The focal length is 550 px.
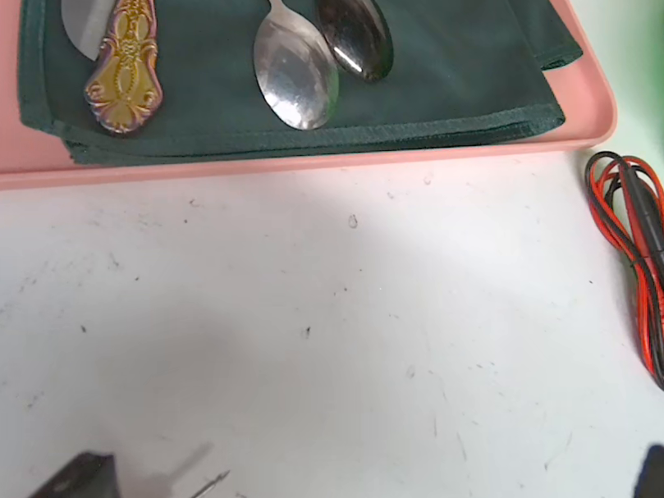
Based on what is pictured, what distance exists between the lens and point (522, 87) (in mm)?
273

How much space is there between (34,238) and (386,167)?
136mm

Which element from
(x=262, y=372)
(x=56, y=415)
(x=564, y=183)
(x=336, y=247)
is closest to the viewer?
(x=56, y=415)

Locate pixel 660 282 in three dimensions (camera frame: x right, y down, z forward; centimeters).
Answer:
(15.7, 1.5, 25.6)

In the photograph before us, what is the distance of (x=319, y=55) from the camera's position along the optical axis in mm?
238

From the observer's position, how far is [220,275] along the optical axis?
0.677 feet

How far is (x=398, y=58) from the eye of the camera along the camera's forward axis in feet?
0.858

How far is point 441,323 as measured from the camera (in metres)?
0.230

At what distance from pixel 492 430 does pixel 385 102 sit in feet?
0.451

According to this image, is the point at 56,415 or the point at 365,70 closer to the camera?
the point at 56,415

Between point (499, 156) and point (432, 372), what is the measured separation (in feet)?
0.352

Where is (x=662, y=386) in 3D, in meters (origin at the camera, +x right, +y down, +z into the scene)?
(0.154, 0.059, 0.255)

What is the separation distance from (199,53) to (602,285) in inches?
8.40

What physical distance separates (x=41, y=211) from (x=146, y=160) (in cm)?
3.6

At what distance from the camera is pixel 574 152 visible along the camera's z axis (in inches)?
11.55

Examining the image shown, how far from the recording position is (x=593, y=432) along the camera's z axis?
23.7cm

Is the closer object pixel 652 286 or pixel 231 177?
pixel 231 177

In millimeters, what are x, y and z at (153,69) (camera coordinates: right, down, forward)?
(-68, -65, 211)

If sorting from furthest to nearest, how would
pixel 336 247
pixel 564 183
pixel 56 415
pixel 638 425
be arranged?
pixel 564 183
pixel 638 425
pixel 336 247
pixel 56 415

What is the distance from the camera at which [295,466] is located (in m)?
0.195

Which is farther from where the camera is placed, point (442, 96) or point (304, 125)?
point (442, 96)

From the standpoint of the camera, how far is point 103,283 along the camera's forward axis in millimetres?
193

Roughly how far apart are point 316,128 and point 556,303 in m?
0.134
